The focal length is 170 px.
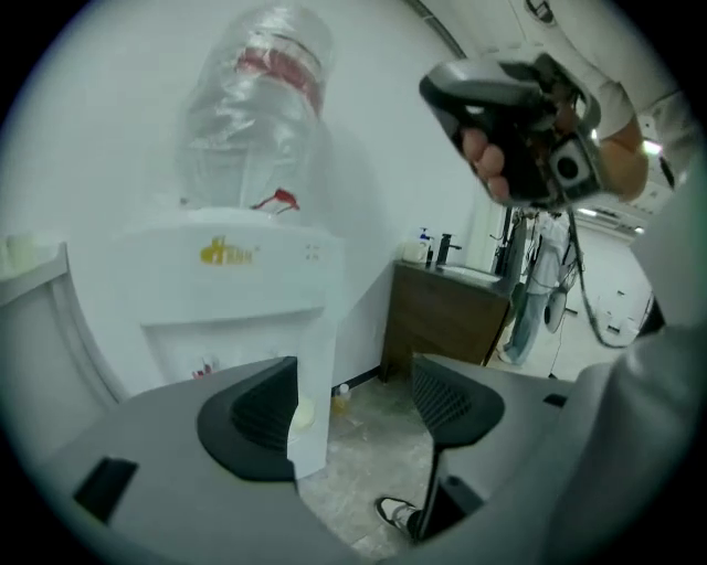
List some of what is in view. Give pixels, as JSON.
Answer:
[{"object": "small pale cream cup", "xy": [301, 415]}]

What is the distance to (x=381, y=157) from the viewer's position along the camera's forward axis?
21.31 inches

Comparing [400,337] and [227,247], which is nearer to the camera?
[227,247]

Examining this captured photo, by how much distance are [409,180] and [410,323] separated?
656 millimetres

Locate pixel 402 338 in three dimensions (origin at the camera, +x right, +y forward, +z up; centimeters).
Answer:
(23.9, 78.3, -28.2)

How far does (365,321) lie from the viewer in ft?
2.408

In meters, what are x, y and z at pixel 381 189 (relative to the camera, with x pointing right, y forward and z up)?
(0.104, 0.585, 0.353)

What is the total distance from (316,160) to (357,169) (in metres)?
0.149

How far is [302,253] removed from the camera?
21.7cm

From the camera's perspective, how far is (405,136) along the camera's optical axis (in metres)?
0.577

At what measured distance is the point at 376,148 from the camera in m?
0.517

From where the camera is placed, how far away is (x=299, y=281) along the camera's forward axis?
0.226 m

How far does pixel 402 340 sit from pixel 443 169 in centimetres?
98.9

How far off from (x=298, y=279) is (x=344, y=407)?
72.8 cm

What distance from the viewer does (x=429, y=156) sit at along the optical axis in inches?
27.33

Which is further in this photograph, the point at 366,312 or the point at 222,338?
the point at 366,312

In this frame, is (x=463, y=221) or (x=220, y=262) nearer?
(x=220, y=262)

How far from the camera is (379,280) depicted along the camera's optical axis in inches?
28.17
